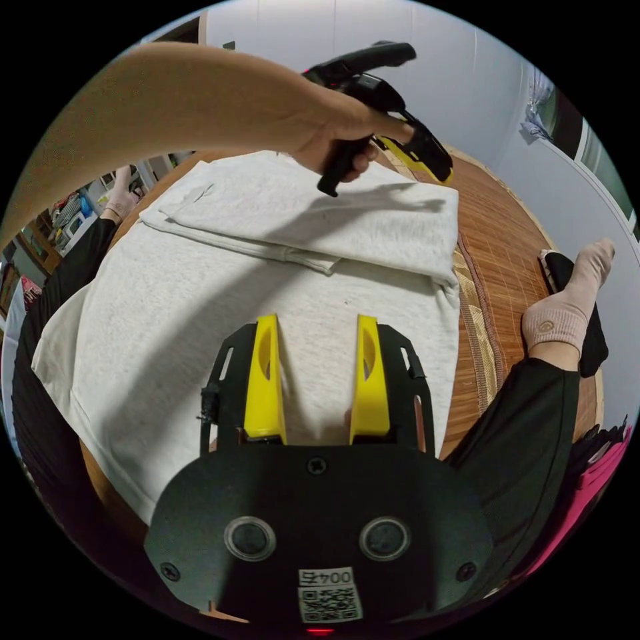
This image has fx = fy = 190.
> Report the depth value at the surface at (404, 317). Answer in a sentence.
Relative to the camera, the surface at (404, 317) sits at a depth of 20.3cm.
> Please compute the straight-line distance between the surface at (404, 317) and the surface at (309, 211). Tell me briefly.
Straight-line distance, the surface at (404, 317) to the surface at (309, 211): 21.1cm.
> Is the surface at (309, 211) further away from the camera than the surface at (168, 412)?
Yes.
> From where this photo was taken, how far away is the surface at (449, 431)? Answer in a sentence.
The estimated depth of the surface at (449, 431) from the camera is 15.8cm.
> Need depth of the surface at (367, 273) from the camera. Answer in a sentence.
The camera sees the surface at (367, 273) at a depth of 22.8cm.
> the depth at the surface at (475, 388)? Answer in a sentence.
The camera depth at the surface at (475, 388) is 17.5cm.
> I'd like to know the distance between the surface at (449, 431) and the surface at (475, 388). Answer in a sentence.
The direct distance between the surface at (449, 431) and the surface at (475, 388) works out to 6.5cm.
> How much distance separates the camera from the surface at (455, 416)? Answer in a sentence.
The estimated depth of the surface at (455, 416) from the camera is 16.4cm.
